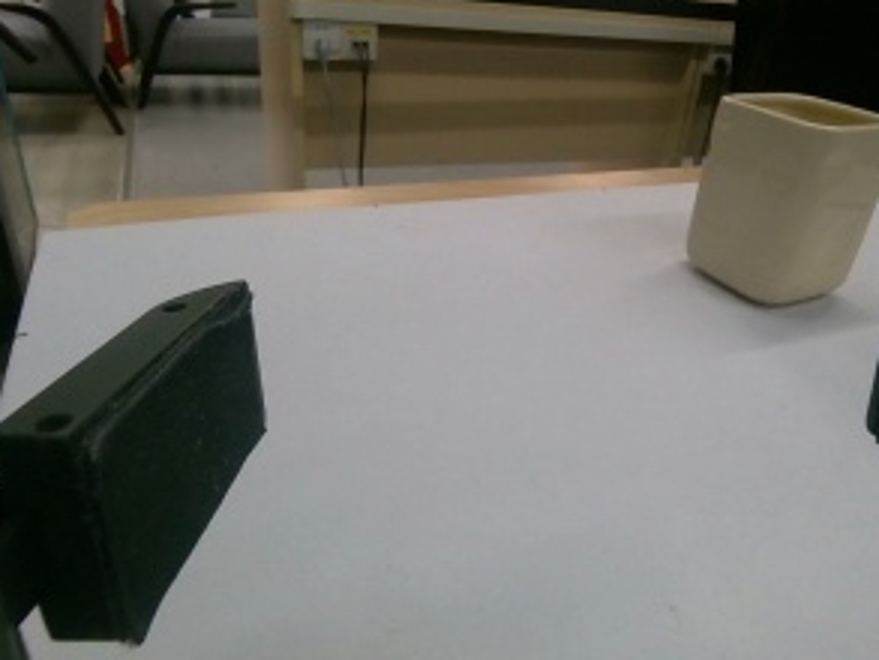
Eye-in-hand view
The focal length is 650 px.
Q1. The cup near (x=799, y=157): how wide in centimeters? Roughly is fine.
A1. Roughly 10 centimeters

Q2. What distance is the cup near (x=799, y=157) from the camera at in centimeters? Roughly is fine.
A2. Roughly 34 centimeters

